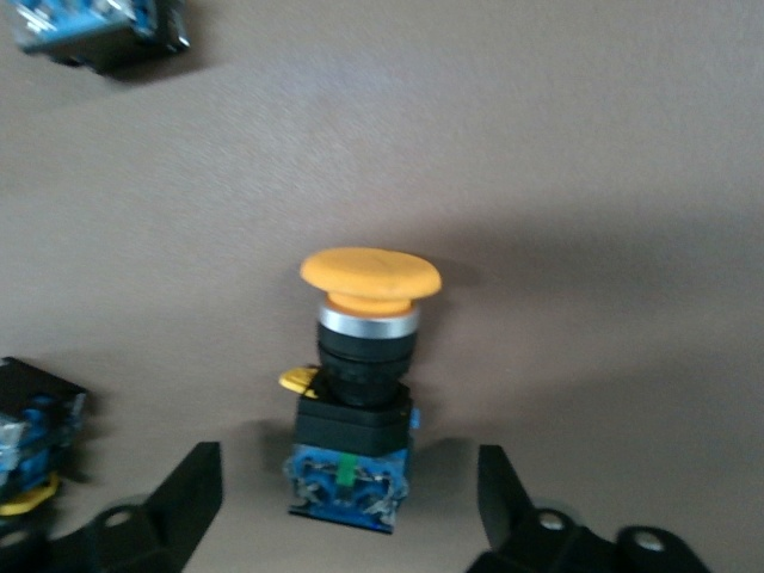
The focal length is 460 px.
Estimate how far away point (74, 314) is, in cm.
16.6
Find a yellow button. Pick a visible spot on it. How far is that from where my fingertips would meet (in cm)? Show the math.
Where the fingertips would meet: at (354, 456), depth: about 16.4 cm
Yellow button: at (364, 281), depth: about 12.3 cm
Ahead = object depth - fingertip depth = 12.3 - 16.4 = -4.1 cm
Right of the fingertips: about 0.5 cm
Down from the fingertips: about -6.2 cm
Straight-line distance = sqrt(ahead^2 + right^2 + down^2) = sqrt((-4.1)^2 + 0.5^2 + (-6.2)^2) = 7.4 cm
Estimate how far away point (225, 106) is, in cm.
14.6
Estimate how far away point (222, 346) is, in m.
0.16
